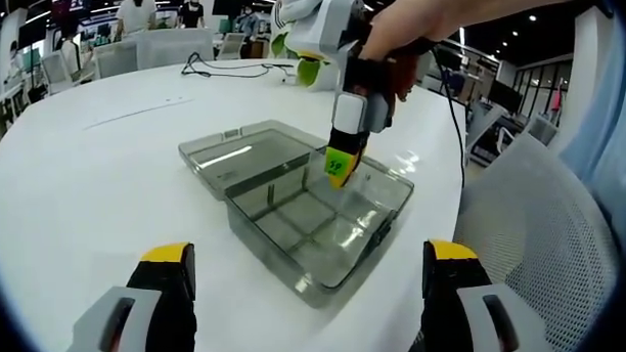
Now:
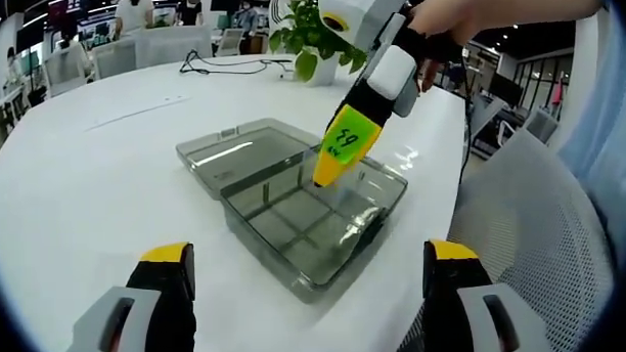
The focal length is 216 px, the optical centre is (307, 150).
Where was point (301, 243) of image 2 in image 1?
[306, 245]
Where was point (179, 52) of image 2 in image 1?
[180, 55]
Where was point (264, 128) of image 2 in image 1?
[267, 130]
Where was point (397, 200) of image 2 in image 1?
[404, 202]
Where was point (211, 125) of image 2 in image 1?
[213, 126]
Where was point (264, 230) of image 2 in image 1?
[271, 231]
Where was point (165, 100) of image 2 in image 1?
[166, 101]
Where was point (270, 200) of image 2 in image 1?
[275, 201]
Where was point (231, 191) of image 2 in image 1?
[236, 192]
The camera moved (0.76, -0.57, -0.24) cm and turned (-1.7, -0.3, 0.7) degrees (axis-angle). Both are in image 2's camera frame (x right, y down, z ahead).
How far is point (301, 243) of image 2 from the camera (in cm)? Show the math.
Same point in image 1: (306, 245)
Lens distortion: too large to triangulate
Depth by eye ≈ 19.0 cm
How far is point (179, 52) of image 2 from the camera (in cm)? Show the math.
Same point in image 1: (180, 55)
Lens distortion: too large to triangulate
Depth by eye ≈ 91.9 cm
